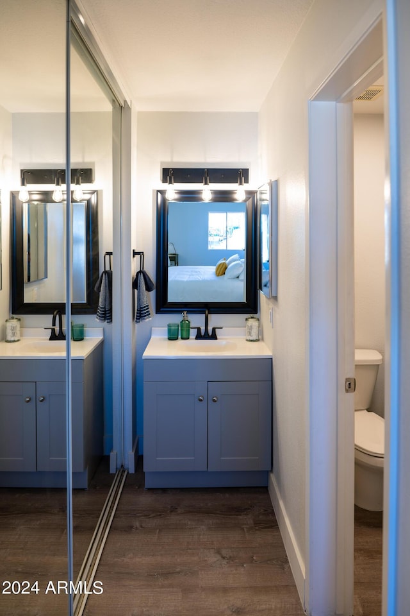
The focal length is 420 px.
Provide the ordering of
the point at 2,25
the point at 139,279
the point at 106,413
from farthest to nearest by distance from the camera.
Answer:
the point at 139,279 → the point at 106,413 → the point at 2,25

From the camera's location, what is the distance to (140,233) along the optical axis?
3098mm

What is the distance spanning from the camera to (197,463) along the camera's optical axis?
2.63 m

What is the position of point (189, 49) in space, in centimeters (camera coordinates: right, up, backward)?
(-8, 130, -213)

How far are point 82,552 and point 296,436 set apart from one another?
110 centimetres

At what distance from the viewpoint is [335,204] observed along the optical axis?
1682mm

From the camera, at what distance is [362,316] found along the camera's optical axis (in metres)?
2.90

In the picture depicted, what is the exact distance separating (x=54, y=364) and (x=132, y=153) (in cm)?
184

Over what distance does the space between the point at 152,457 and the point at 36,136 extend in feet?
6.42

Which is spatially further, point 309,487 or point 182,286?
point 182,286

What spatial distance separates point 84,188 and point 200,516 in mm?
1867

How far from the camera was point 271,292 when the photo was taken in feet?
8.16

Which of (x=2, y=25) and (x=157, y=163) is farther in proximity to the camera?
(x=157, y=163)

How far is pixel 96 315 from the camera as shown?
6.68 feet

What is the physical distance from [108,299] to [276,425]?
1.22 m

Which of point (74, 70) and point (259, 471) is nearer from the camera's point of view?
point (74, 70)

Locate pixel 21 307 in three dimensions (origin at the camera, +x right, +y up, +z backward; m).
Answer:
(-0.54, 0.00, -1.24)

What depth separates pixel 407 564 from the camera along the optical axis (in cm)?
97

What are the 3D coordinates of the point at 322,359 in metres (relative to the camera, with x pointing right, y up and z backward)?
(0.47, -0.20, -1.70)

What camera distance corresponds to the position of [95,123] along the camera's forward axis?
205 centimetres

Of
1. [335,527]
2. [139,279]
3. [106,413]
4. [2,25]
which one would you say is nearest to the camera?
[2,25]

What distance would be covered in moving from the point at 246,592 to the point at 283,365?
1058mm

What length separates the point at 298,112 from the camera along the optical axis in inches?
73.9
